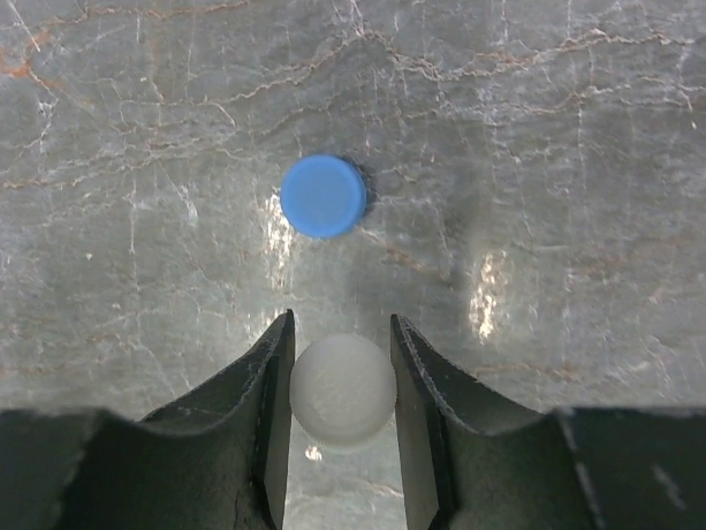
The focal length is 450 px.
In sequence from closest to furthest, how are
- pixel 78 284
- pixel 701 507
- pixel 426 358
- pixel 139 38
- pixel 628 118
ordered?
pixel 701 507 → pixel 426 358 → pixel 628 118 → pixel 139 38 → pixel 78 284

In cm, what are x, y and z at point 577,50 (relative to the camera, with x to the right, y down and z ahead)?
(8.0, -7.7, 16.0)

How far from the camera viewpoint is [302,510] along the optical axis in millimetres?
204

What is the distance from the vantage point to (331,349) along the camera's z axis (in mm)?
130

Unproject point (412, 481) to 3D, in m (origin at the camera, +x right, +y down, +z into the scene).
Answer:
(0.013, 0.049, 0.101)

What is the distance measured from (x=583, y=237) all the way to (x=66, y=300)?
0.228 metres

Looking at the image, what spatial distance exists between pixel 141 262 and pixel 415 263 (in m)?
0.122

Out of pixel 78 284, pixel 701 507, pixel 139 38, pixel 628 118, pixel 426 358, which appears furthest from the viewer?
pixel 78 284

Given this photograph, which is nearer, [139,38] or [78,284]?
[139,38]

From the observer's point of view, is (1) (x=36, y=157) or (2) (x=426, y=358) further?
(1) (x=36, y=157)

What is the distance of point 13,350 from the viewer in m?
0.220

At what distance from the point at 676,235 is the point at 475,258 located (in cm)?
7.2

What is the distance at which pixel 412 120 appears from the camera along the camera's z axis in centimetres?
17.3

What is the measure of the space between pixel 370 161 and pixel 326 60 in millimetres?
43

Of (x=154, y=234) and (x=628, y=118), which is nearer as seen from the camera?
(x=628, y=118)

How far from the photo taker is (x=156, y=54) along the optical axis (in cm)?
18.7

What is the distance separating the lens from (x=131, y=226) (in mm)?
200

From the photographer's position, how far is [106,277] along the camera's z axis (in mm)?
205

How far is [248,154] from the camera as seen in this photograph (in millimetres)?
186

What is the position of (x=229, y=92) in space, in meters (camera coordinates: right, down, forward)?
(-0.051, -0.071, 0.184)

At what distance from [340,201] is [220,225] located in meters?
0.056

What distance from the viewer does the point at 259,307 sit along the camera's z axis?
19.4cm

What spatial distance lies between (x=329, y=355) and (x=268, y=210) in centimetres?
8.1
